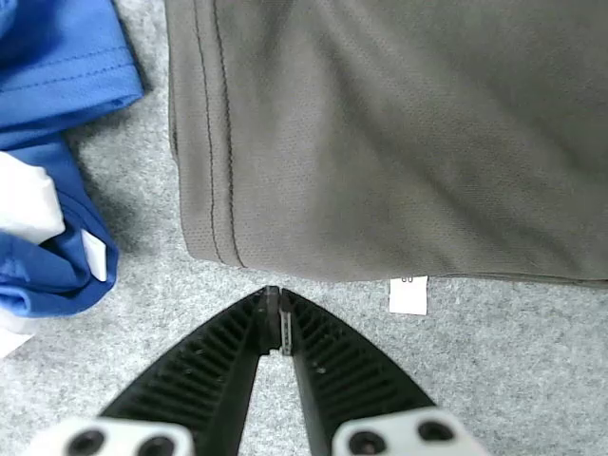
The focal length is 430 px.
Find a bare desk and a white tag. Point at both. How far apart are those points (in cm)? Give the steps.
Bare desk: at (532, 381), depth ≈ 19.5 cm
White tag: at (408, 295), depth ≈ 18.3 cm
Gap across the image ≈ 7.1 cm
Depth gap = 19.5 - 18.3 = 1.2 cm
Total distance = sqrt(gap across the image^2 + depth gap^2) = sqrt(7.1^2 + 1.2^2) = 7.2 cm
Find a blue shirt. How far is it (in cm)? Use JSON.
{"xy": [57, 77], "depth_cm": 14.5}
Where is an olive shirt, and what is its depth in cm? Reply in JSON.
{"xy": [399, 142], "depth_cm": 16.2}
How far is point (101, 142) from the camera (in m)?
0.164
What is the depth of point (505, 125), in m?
0.159
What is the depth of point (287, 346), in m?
0.117
